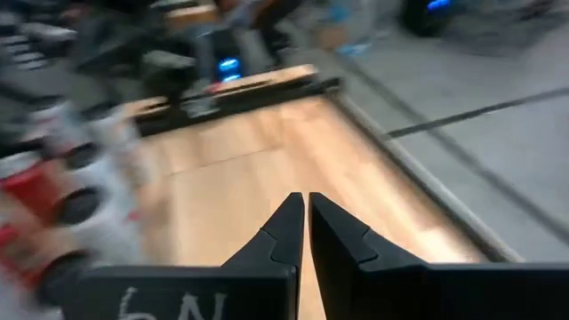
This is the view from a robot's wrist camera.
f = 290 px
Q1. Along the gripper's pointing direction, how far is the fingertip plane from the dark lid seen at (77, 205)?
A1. 0.181 metres.

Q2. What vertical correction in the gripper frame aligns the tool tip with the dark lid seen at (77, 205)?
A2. Down by 0.105 metres.

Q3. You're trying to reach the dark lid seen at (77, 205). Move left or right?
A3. Left.

